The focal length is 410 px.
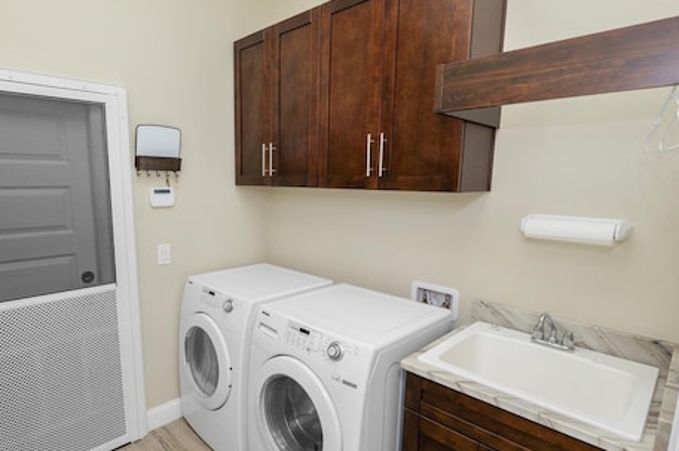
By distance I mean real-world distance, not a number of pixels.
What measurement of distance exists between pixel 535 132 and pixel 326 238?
1236 mm

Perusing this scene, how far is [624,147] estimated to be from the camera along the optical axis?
160 centimetres

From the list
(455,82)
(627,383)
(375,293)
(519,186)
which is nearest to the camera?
(455,82)

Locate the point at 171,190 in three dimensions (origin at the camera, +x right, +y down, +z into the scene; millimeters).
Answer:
(-970, -198, 2276)

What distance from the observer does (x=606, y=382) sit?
1572 mm

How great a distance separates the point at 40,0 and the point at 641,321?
2.75m

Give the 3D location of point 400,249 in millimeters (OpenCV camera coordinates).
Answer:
(304, 134, 2212)

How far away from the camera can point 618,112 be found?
5.27ft

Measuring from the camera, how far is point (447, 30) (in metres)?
1.63

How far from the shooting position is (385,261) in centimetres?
227

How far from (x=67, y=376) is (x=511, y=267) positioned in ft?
7.12

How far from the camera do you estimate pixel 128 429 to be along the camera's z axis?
7.05 ft

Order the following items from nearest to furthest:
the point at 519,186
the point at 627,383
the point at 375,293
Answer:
the point at 627,383
the point at 519,186
the point at 375,293

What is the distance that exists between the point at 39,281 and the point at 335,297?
1420mm

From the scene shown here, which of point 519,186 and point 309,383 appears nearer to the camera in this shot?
point 309,383

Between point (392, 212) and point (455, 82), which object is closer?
point (455, 82)

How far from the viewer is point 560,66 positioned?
3.22 feet

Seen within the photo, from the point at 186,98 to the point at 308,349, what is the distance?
5.24ft

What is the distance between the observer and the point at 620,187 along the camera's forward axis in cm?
162

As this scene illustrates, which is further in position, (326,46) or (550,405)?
(326,46)

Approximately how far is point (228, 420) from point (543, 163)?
1.88 metres

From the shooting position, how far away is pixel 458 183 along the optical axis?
1.67 metres

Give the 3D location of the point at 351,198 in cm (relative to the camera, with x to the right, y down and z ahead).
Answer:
(5, -15, 241)
